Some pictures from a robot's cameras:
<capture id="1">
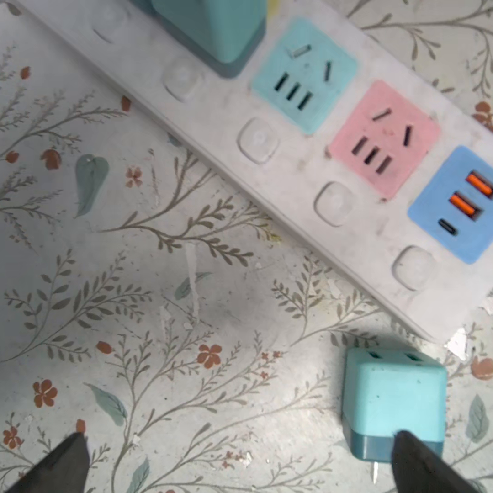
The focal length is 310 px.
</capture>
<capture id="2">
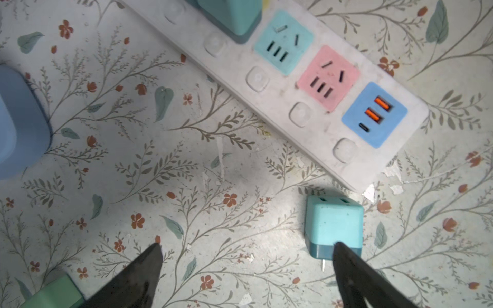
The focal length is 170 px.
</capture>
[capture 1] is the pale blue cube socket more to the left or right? right
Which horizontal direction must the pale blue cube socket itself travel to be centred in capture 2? left
